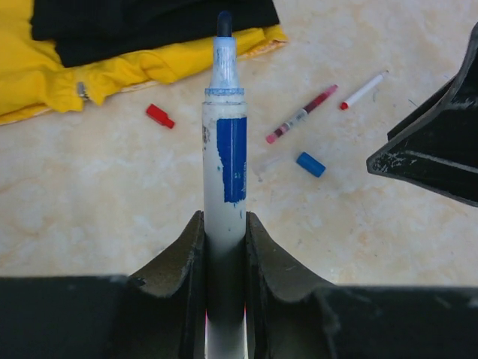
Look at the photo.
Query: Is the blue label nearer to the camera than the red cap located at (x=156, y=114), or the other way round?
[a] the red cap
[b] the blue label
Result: b
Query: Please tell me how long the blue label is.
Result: 0.026 m
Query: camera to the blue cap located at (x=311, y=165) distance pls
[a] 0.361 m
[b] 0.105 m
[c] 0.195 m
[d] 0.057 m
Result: a
